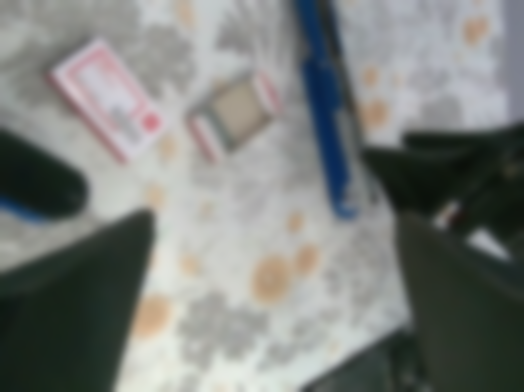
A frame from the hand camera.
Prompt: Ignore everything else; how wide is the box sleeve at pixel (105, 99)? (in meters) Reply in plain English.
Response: 0.037 m or so.

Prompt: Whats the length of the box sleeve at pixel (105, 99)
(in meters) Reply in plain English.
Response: About 0.067 m, I think.

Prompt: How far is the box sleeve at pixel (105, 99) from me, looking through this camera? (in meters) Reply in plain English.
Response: Maybe 0.249 m.

